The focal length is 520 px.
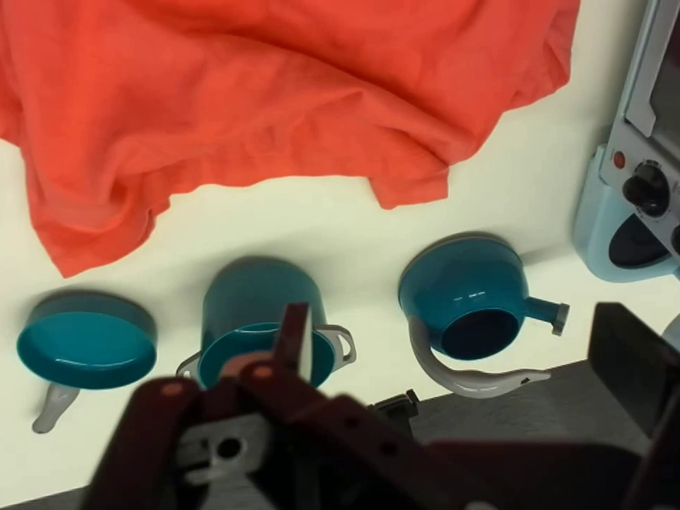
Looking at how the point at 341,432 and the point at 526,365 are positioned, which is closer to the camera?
the point at 341,432

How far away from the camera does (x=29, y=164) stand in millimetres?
345

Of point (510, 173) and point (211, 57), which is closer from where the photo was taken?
point (211, 57)

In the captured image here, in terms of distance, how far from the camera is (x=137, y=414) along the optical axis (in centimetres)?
10.1

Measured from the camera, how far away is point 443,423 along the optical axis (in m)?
0.927

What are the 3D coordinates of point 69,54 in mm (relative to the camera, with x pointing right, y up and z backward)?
(-150, 111, -291)

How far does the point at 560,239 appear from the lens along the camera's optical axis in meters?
0.516

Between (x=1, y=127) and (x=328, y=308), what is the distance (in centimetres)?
31.1

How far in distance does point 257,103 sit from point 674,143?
269 mm

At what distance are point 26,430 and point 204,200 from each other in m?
0.381

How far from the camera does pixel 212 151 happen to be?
0.372m

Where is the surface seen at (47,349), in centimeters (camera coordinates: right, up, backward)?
(-27.5, -8.9, -49.2)

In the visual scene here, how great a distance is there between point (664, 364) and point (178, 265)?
1.299 ft

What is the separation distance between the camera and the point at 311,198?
428 millimetres

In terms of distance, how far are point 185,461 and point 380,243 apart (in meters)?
0.384

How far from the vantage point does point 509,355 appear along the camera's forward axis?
2.152 feet

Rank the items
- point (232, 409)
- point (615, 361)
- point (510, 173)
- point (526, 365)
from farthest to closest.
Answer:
point (526, 365) → point (510, 173) → point (615, 361) → point (232, 409)

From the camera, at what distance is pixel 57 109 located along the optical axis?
30.7cm

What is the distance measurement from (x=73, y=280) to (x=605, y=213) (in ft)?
1.490

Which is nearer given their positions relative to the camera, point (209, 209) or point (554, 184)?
point (209, 209)

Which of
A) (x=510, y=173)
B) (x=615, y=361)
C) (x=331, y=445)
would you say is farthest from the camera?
(x=510, y=173)

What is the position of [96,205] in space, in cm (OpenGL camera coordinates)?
(-16.4, 3.4, -35.3)

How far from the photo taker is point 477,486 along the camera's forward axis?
0.243 feet
